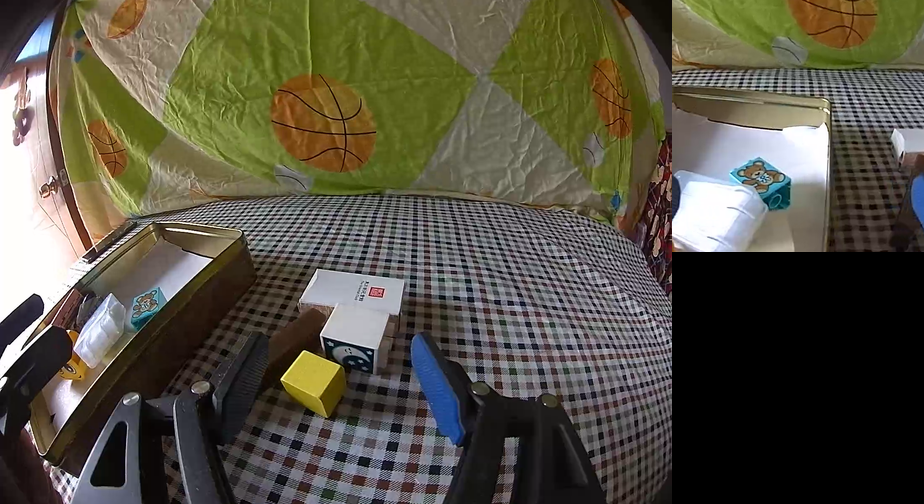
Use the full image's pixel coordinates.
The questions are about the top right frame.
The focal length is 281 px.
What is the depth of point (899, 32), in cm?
46.0
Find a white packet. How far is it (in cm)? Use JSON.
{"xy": [720, 217], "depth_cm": 15.3}
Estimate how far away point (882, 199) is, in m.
0.228
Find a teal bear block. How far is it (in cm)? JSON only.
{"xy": [761, 178], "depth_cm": 20.1}
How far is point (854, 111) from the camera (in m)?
0.373
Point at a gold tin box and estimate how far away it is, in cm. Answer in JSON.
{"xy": [757, 103], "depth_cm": 30.6}
